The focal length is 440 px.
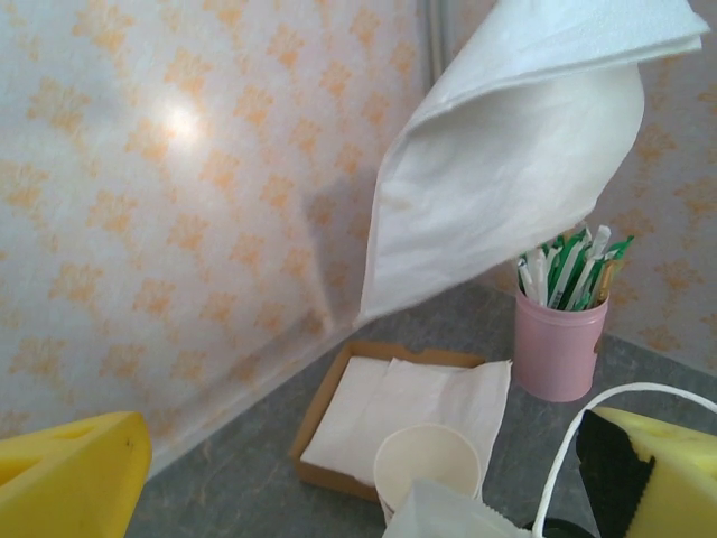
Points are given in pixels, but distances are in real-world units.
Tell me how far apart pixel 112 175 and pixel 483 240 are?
458mm

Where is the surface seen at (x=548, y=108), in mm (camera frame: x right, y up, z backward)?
(83, 69, -186)

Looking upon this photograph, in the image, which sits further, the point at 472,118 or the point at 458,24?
the point at 458,24

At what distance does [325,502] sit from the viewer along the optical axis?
53.5cm

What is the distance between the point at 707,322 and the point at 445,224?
2.143 ft

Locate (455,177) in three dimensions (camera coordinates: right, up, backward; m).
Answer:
(0.043, 0.039, -0.186)

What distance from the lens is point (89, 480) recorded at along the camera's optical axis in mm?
77

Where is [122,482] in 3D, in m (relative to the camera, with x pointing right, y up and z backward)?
(-0.046, -0.042, -0.087)

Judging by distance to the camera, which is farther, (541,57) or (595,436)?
(541,57)

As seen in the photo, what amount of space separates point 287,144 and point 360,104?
5.80 inches

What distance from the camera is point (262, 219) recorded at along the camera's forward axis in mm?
651

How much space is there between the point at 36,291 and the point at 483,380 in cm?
54.3

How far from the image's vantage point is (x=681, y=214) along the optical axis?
0.595 m

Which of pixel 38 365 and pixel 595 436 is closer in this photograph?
pixel 595 436

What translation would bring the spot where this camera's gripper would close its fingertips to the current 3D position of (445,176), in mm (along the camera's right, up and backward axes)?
(37, 74, -90)

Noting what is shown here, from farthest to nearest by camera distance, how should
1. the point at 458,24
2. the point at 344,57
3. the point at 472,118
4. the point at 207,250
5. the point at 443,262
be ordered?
the point at 458,24 → the point at 344,57 → the point at 207,250 → the point at 443,262 → the point at 472,118

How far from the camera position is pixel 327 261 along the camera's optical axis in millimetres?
759

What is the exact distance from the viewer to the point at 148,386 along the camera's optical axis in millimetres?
609

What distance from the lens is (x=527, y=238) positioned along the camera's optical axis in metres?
0.214

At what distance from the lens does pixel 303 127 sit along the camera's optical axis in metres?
0.645

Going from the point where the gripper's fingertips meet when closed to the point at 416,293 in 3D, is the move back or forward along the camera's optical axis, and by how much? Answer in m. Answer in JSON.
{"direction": "forward", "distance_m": 0.116}

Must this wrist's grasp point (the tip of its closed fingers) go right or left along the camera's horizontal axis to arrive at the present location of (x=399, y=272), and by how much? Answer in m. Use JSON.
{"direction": "right", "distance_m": 0.020}

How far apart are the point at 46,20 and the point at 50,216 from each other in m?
0.193

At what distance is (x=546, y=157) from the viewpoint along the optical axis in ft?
0.652

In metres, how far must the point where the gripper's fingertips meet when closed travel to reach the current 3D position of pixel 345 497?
0.505

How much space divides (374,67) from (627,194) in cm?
42.6

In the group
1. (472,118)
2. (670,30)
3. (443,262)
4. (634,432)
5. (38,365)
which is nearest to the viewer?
(634,432)
